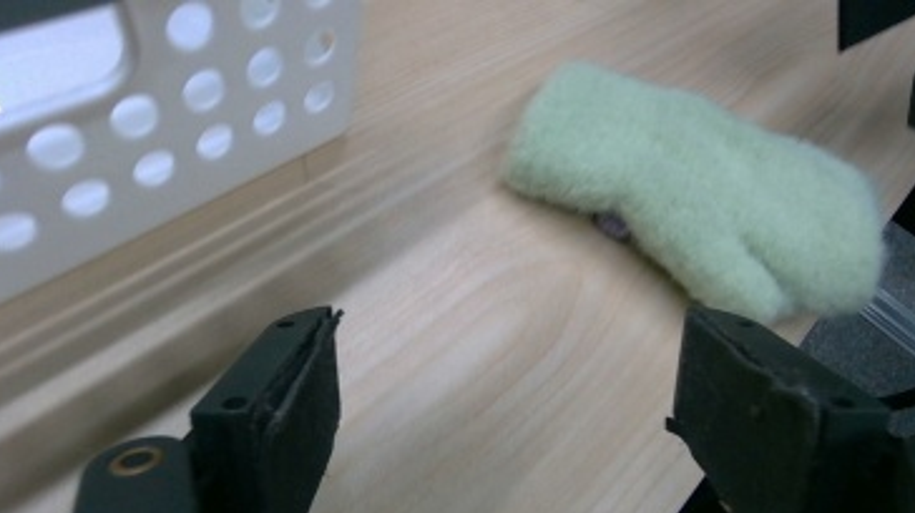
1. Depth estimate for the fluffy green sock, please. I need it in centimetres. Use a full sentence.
Looking through the camera, the fluffy green sock is about 15.7 cm away.
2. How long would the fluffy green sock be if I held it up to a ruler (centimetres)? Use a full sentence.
The physical length of the fluffy green sock comes to roughly 11.1 cm.
